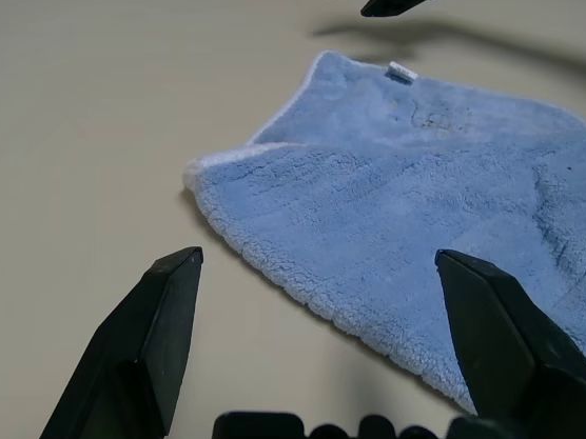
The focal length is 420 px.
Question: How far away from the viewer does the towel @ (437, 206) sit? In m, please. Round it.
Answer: roughly 0.22 metres

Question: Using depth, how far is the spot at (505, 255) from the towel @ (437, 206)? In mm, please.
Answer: roughly 40 millimetres

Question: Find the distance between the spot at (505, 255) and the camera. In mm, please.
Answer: roughly 195 millimetres

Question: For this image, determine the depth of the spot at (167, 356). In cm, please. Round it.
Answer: roughly 9 centimetres

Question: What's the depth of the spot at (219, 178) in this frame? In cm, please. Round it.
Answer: roughly 21 centimetres

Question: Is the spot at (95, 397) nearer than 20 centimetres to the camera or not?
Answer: yes

